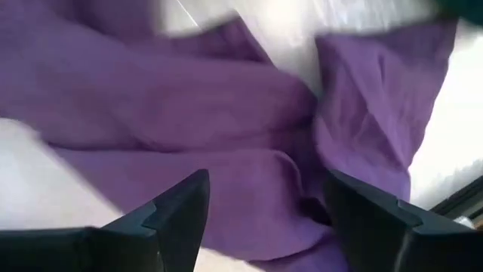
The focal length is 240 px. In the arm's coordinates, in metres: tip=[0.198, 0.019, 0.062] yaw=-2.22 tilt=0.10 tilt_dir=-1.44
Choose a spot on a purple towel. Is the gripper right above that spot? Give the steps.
Purple towel: pixel (152, 106)
Spot straight below the gripper: (254, 135)
Gap right in the image ≈ -0.068 m
Gap up in the image ≈ 0.022 m
Image right, in the arm's axes = (cos(yaw), sin(yaw)) = (cos(-2.22), sin(-2.22)) = (-0.605, -0.797)
Image up, in the arm's axes = (-sin(yaw), cos(yaw)) = (0.797, -0.605)
Move = gap right · image right + gap up · image up = -0.068 · (-0.605, -0.797) + 0.022 · (0.797, -0.605) = (0.059, 0.041) m
Goal = tip + move = (0.198, 0.019) + (0.059, 0.041) = (0.257, 0.060) m
Length of the move = √(0.059² + 0.041²) = 0.072 m
Lined up (within 0.02 m)? 0.072 ≥ 0.02, so no
